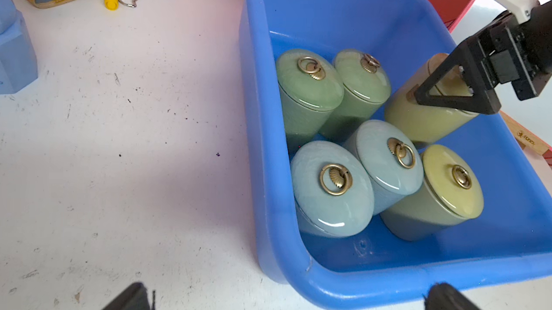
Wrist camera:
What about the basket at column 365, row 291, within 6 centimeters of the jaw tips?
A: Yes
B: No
B

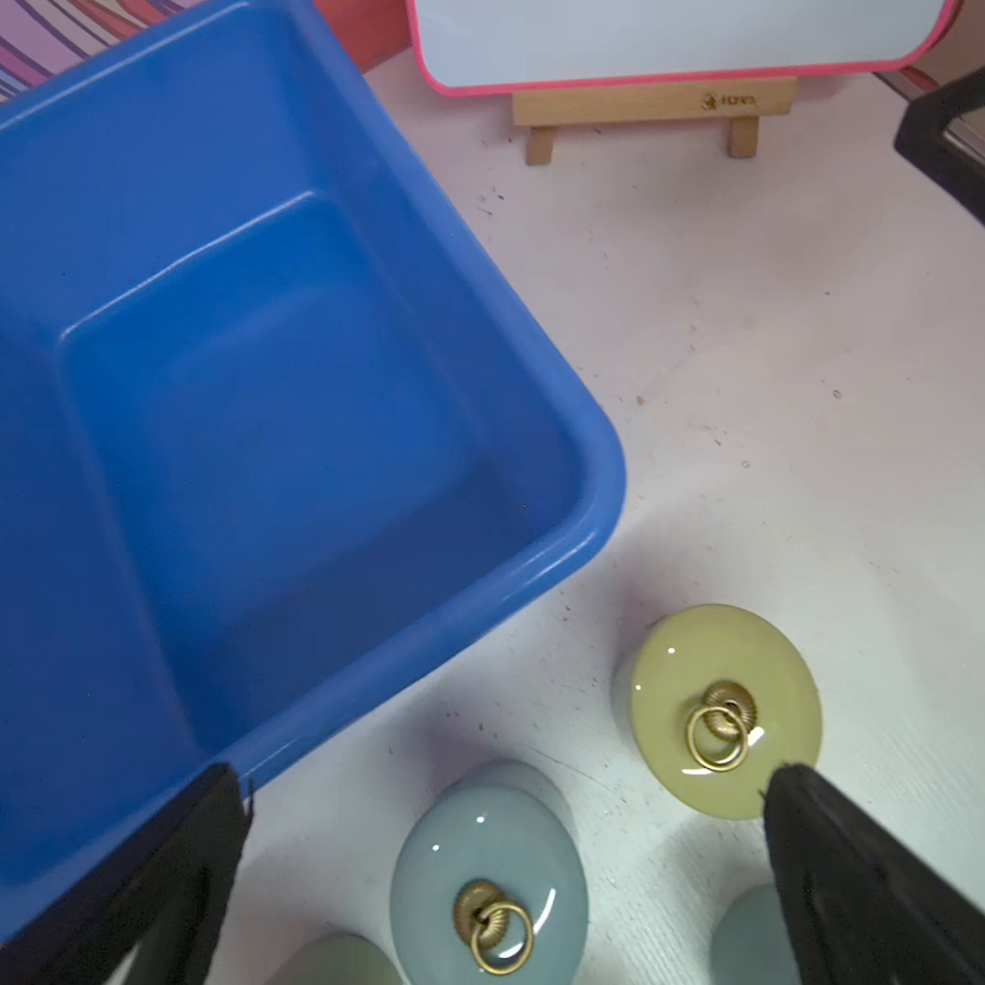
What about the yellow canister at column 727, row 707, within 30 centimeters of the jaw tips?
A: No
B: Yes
B

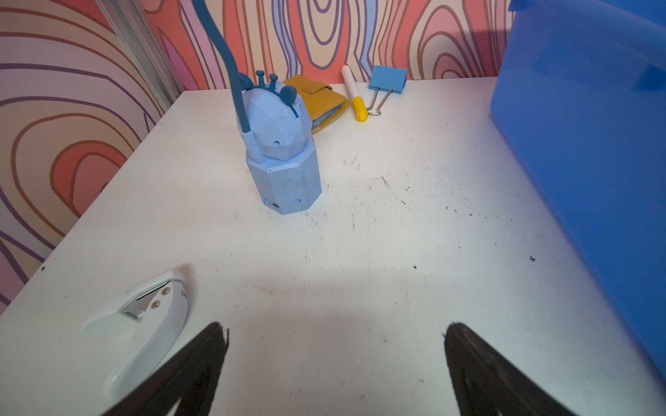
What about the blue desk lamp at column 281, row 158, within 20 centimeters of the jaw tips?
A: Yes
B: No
A

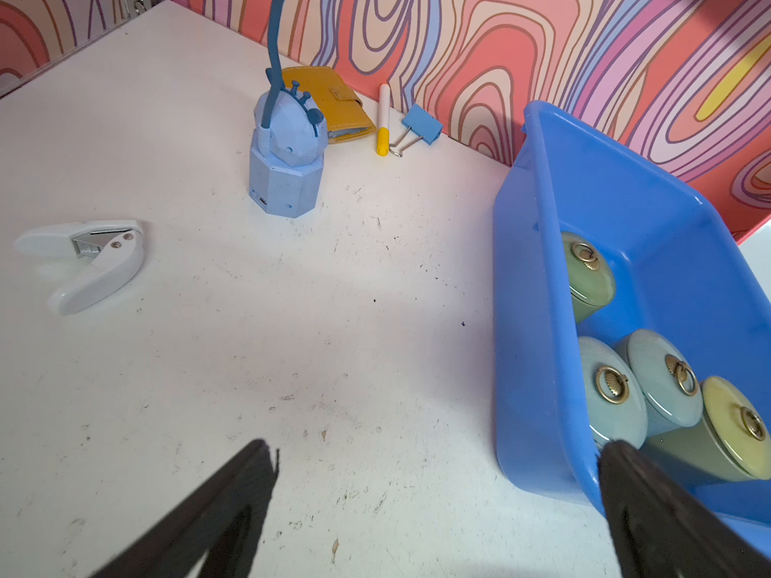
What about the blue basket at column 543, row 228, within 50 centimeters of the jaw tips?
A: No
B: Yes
B

